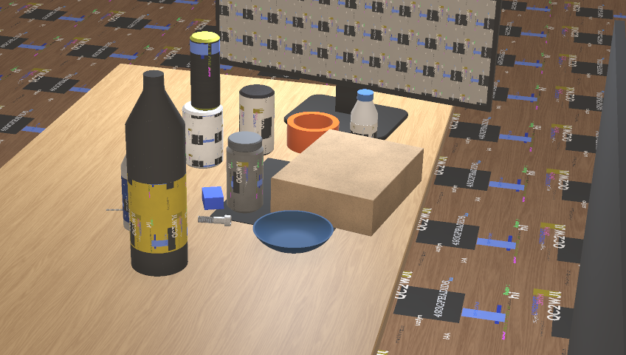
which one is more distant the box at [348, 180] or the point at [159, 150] The box at [348, 180].
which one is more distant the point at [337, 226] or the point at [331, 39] The point at [331, 39].
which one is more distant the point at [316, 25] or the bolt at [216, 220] The point at [316, 25].
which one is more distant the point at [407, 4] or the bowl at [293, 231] The point at [407, 4].
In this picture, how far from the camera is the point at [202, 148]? 2.11 metres.
